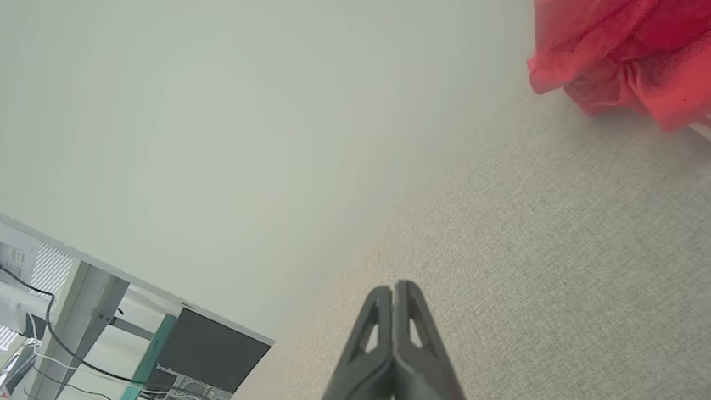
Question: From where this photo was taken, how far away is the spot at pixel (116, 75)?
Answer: 31.8 inches from the camera.

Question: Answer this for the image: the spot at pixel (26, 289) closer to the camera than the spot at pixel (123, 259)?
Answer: no

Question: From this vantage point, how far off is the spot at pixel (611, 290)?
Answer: Its depth is about 7.5 inches.

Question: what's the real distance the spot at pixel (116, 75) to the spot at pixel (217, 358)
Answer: 54.7 inches or so.

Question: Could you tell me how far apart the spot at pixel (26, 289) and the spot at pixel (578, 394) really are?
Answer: roughly 63.2 inches

